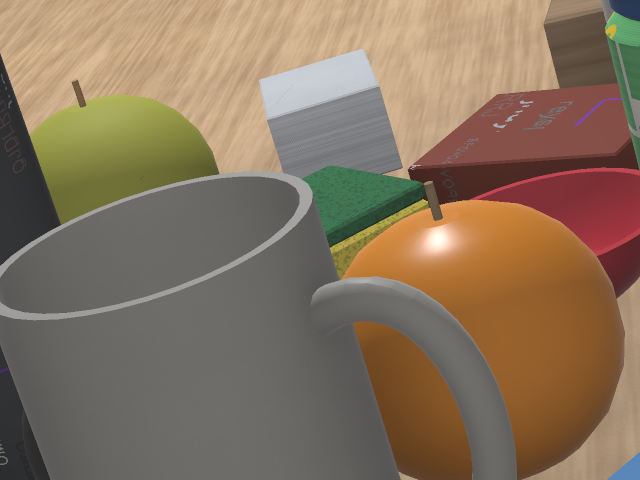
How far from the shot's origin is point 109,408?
1.386 ft

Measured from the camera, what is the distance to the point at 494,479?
1.413ft

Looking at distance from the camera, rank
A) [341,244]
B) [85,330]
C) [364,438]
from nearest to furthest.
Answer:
[85,330] < [364,438] < [341,244]

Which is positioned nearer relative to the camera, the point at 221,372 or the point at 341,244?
the point at 221,372

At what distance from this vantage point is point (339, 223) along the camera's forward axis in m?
0.67

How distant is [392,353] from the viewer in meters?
0.49

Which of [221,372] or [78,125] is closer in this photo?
[221,372]

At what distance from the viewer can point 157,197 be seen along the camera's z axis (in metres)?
0.48

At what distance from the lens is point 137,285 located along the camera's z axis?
488mm

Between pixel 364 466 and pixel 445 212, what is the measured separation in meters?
0.09

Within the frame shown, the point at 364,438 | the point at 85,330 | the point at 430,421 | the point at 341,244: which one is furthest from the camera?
the point at 341,244

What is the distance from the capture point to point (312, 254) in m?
0.43

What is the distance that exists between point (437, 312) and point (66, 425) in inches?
3.32

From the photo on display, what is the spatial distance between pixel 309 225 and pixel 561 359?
0.09 meters

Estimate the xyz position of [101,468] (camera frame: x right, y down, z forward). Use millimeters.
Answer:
(-47, 50, 431)

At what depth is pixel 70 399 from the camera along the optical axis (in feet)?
1.40

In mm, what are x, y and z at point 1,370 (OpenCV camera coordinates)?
(-95, 39, 592)

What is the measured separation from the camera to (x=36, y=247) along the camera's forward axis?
47.1 cm

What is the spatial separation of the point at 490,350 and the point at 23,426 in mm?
135

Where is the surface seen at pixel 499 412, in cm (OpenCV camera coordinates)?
(3.9, 3.7, 42.6)

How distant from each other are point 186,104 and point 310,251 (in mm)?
564

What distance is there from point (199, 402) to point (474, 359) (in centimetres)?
5.9

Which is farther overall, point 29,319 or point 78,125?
point 78,125
